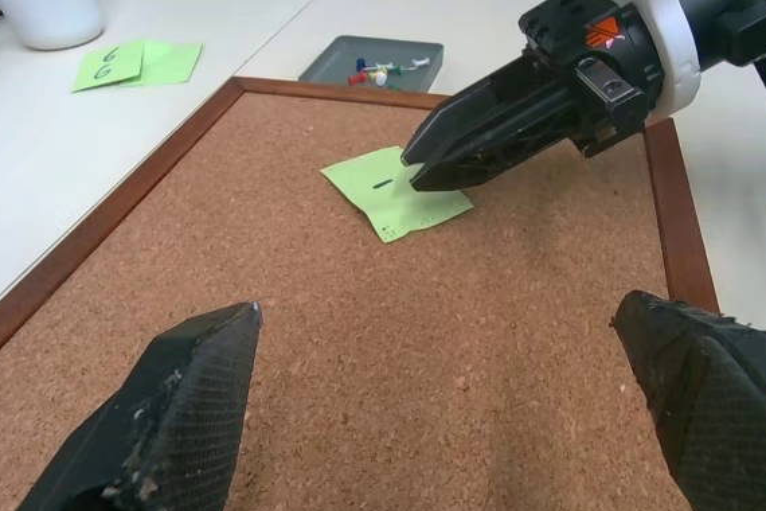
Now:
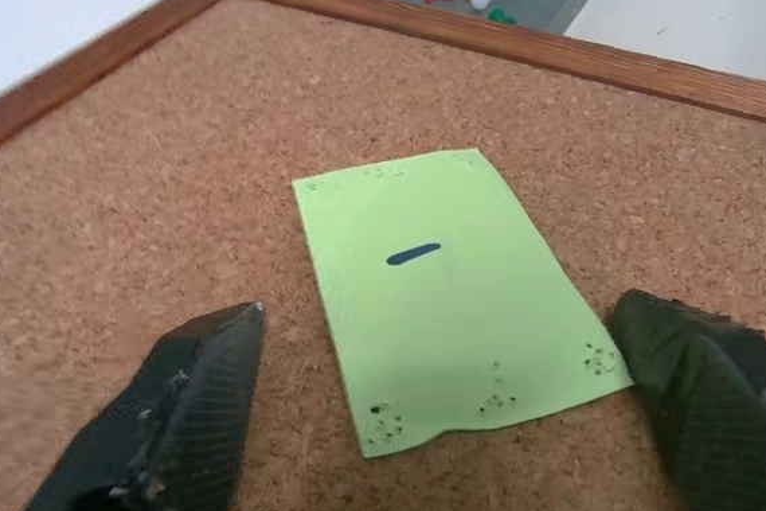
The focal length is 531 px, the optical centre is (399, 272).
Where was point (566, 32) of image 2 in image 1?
[428, 91]
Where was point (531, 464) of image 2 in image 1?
[442, 234]
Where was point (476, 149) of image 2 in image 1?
[398, 146]
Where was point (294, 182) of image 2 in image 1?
[322, 170]
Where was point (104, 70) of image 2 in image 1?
[196, 137]
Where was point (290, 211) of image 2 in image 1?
[324, 179]
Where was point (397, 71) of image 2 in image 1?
[350, 119]
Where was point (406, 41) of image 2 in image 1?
[350, 105]
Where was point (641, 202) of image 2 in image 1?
hidden
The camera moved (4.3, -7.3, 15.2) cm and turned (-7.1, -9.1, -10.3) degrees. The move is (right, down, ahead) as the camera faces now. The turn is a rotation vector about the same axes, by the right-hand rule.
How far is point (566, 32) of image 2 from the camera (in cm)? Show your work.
Match in image 1: (428, 91)
Lens distortion: small
Without the rotation = (428, 91) rotated by (7.1, 9.1, 10.3) degrees = (559, 25)
Shift in x = 559 - 566 = -7 px, too small to triangulate
Depth by eye ≈ 20.3 cm
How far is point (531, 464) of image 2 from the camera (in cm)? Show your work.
Match in image 1: (442, 234)
Lens distortion: small
Without the rotation = (442, 234) rotated by (7.1, 9.1, 10.3) degrees = (542, 182)
Shift in y = 182 - 464 = -282 px
Pixels from centre = 182 - 272 = -90 px
Depth = (focal length × move down - pixels from centre × move ahead) / shift = (531 × (-7.3) - (-90) × 15.2) / (-282) = (-3876.3 - (-1368)) / (-282) = -2508.3 / (-282) = 8.9 cm
